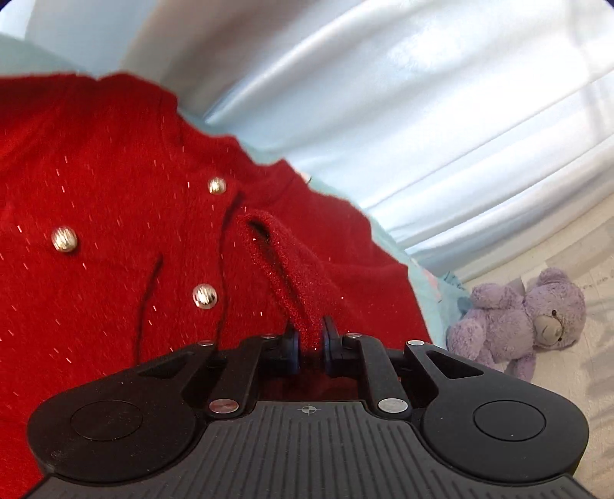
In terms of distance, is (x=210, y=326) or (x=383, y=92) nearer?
(x=210, y=326)

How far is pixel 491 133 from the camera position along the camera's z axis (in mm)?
375

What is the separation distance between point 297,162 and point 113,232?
328 mm

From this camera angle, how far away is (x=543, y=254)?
0.59m

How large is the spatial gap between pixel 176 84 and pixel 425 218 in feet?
1.69

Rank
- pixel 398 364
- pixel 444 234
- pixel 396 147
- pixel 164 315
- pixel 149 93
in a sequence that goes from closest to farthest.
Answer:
1. pixel 398 364
2. pixel 164 315
3. pixel 149 93
4. pixel 396 147
5. pixel 444 234

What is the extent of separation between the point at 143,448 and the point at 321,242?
0.945 feet

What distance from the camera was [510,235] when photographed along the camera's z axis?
0.64 meters

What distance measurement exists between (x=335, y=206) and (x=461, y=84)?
25.8cm

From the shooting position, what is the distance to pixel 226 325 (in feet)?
0.66

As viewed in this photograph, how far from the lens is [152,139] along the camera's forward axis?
21.5 centimetres

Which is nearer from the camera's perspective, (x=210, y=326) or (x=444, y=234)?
(x=210, y=326)

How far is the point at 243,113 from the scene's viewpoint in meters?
0.34

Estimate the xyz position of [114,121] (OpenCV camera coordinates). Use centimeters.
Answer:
(-16.8, -11.5, 18.5)

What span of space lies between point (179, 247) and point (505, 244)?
79.8cm

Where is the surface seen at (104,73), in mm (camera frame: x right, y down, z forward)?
(-244, -217, 224)

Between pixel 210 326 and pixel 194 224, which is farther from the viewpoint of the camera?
pixel 194 224

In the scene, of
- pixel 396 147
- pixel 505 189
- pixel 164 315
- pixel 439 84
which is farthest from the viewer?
pixel 505 189

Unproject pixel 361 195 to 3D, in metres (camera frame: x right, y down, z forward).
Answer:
(0.095, -0.111, 0.517)

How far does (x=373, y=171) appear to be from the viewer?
46.5cm

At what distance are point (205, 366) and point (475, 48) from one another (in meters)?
0.43

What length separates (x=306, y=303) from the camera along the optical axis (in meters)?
0.13

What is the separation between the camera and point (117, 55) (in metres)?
0.21
